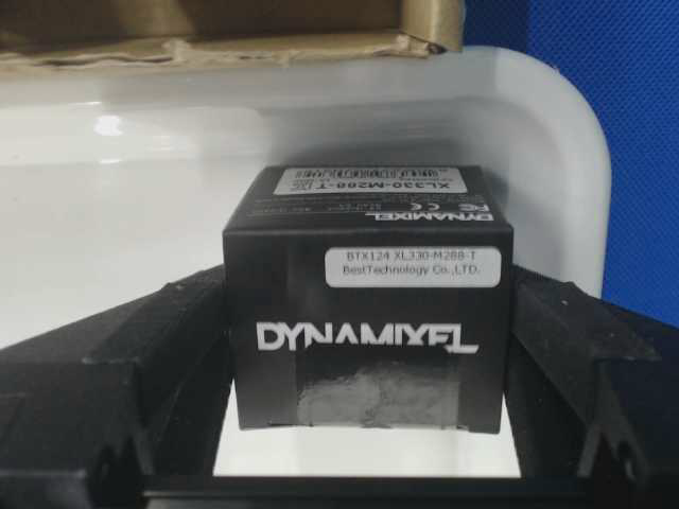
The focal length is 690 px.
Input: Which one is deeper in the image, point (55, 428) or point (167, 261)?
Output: point (167, 261)
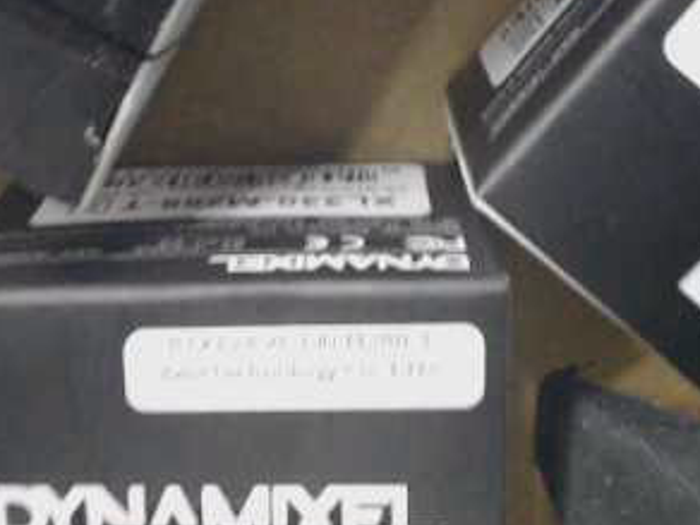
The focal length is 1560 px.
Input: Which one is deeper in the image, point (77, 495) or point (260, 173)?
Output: point (260, 173)
